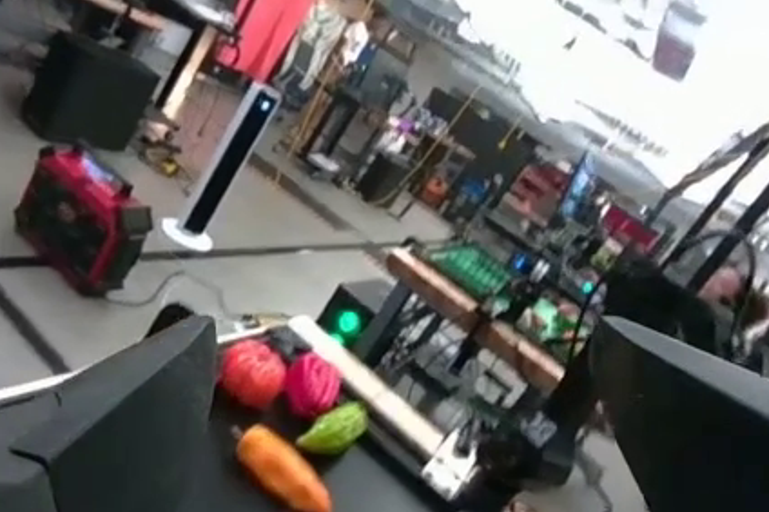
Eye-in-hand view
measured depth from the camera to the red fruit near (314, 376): 75.8 centimetres
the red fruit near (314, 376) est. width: 6.8 centimetres
